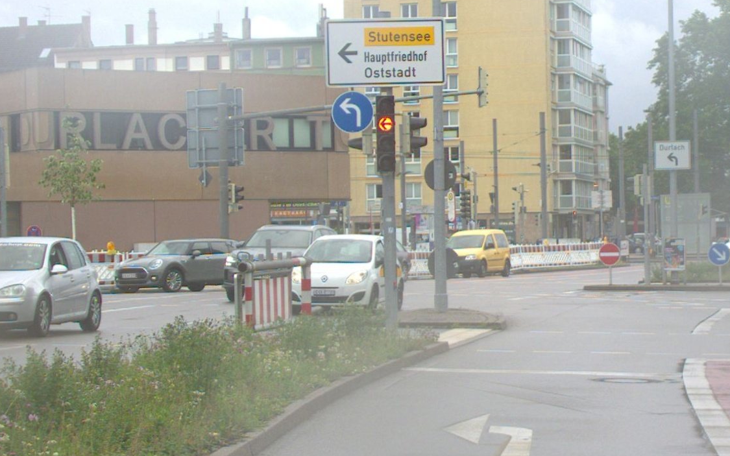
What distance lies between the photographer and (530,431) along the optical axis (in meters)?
17.1

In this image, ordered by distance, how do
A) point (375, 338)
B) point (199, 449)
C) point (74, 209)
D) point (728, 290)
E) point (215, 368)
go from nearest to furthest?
point (199, 449) < point (215, 368) < point (375, 338) < point (728, 290) < point (74, 209)

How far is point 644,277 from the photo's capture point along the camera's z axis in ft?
194

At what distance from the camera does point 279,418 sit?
52.3 ft

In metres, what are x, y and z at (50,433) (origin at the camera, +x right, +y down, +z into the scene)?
(-1.77, 1.15, 12.57)

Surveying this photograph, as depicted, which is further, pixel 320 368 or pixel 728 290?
pixel 728 290

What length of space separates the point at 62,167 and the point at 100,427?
66652 millimetres

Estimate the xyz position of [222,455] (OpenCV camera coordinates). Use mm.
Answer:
(-873, 1393, 13688)

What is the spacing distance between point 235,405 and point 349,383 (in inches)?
133

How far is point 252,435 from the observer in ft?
48.6

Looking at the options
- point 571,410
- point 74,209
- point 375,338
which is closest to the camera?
point 571,410

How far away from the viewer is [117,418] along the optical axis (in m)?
13.3

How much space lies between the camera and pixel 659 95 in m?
59.7

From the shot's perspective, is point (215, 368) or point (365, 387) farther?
point (365, 387)

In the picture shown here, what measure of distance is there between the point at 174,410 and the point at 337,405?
3.75 meters

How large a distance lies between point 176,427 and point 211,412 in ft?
2.90

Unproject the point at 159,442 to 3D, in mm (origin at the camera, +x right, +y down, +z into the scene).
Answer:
(-1220, 1269, 13290)

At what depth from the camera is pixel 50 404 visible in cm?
1410

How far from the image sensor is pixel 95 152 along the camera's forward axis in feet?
235

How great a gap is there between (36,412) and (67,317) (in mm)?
18557

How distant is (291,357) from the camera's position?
64.5 feet

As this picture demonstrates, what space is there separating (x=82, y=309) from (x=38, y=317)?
1.05 meters

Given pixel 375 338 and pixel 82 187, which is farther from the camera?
pixel 82 187
